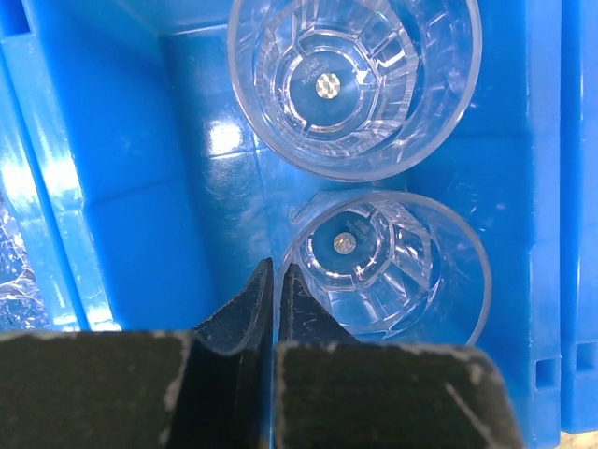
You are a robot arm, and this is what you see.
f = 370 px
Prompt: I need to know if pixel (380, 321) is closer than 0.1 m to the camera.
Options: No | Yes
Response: No

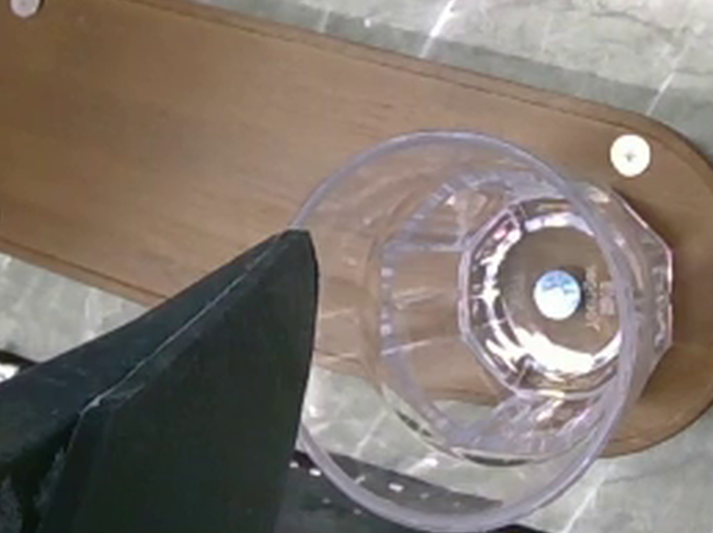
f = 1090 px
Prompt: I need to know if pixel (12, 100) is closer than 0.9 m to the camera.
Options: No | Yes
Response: Yes

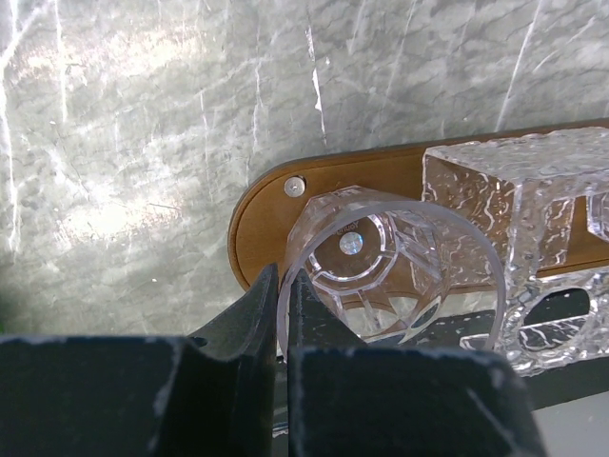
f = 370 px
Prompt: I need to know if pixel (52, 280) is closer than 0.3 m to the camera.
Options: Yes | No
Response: Yes

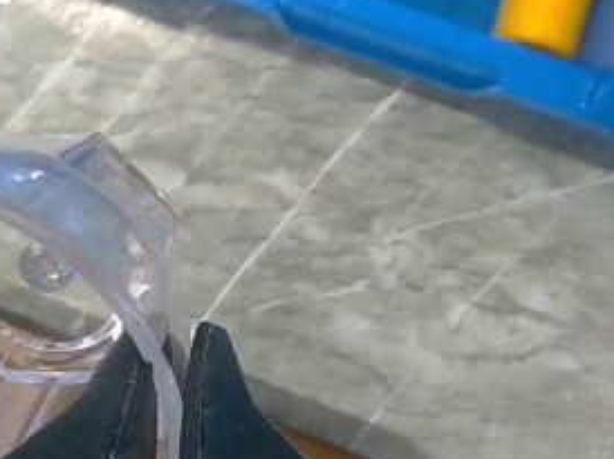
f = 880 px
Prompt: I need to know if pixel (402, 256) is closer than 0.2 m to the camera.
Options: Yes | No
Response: No

